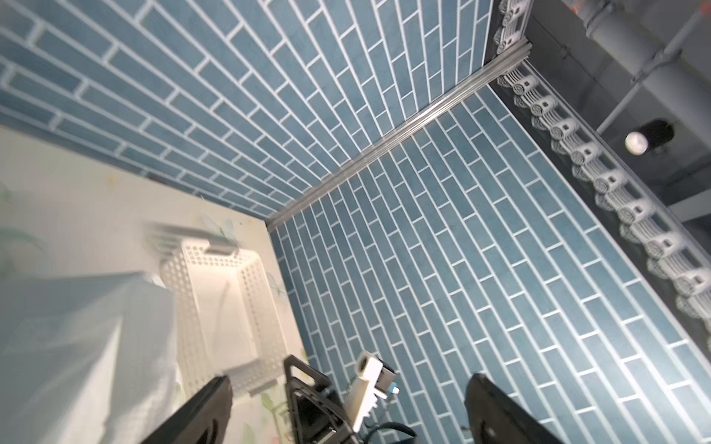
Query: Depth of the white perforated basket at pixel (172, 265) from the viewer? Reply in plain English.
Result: Estimated at 47.4 centimetres.
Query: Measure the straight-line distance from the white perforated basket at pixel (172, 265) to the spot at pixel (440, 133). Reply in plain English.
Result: approx 79.0 centimetres
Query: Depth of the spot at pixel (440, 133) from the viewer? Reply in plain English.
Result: 78.8 centimetres or so.
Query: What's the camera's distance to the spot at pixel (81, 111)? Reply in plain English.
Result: 43.4 centimetres or so.
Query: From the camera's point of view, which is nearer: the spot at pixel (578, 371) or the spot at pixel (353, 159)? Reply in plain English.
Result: The spot at pixel (578, 371) is nearer the lens.
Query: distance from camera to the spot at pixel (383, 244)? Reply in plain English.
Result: It's 80.7 centimetres away.
